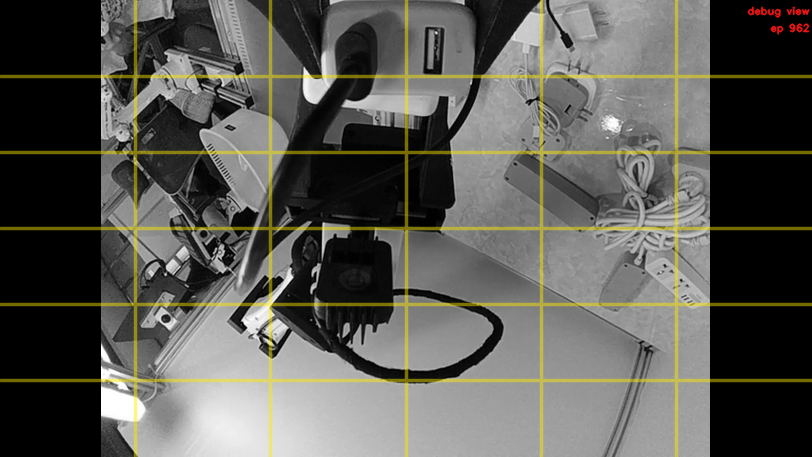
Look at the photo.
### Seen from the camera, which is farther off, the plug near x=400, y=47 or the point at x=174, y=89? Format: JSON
{"answer": "point at x=174, y=89"}

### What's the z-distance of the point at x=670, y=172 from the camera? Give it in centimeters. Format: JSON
{"answer_cm": 35.6}

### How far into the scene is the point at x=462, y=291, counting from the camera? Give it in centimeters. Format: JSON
{"answer_cm": 79.5}

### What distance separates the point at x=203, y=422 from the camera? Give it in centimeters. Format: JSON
{"answer_cm": 58.7}

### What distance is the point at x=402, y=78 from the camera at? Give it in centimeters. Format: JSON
{"answer_cm": 8.1}

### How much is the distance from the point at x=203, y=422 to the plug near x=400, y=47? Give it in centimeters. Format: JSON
{"answer_cm": 84.4}

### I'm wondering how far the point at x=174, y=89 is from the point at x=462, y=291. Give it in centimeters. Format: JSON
{"answer_cm": 105.5}

